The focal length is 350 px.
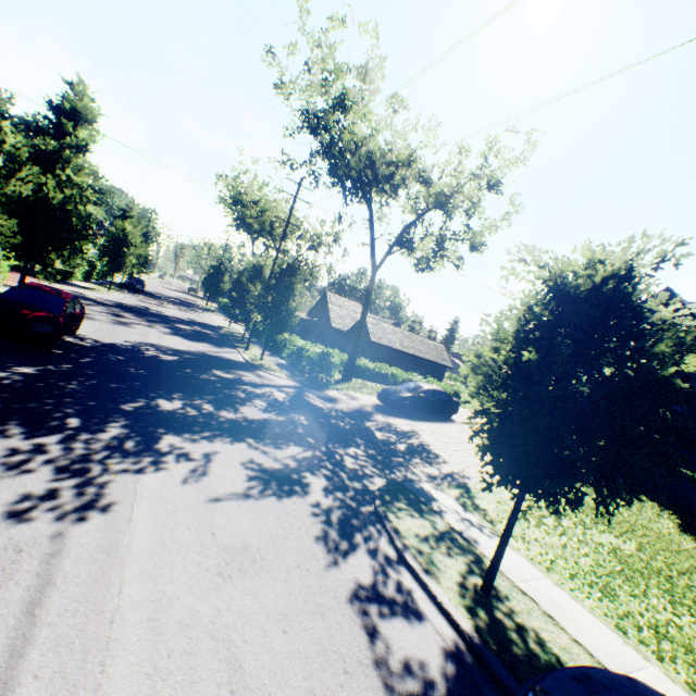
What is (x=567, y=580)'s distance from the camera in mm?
7555

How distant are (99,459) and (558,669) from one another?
7292mm

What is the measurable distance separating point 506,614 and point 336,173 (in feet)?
77.6

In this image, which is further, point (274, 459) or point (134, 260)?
point (134, 260)

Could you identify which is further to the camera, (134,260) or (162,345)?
(134,260)

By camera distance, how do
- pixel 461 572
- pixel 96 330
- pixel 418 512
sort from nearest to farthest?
pixel 461 572 < pixel 418 512 < pixel 96 330

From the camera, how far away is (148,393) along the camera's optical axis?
10180 mm

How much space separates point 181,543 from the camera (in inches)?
193

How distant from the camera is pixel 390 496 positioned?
8.51m

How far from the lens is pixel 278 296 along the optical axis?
21422 millimetres

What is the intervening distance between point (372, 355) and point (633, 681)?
31070 millimetres

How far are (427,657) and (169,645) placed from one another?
3.11 metres

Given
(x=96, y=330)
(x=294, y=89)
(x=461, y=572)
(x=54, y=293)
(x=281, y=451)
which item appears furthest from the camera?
(x=294, y=89)

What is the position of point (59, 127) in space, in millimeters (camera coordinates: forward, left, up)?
(24156, 20042, 15286)

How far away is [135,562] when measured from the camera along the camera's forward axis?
171 inches

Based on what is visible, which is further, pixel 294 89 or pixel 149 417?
pixel 294 89

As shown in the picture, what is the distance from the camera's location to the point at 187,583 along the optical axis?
4.30m

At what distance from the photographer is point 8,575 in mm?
3672

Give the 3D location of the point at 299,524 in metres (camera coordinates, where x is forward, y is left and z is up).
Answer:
(6.27, 0.87, -3.18)

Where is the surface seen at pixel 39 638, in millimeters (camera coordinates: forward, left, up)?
(3203, 2838, -2678)

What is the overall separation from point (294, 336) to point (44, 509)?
2065cm

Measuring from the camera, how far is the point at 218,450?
316 inches

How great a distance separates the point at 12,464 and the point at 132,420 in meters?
2.79
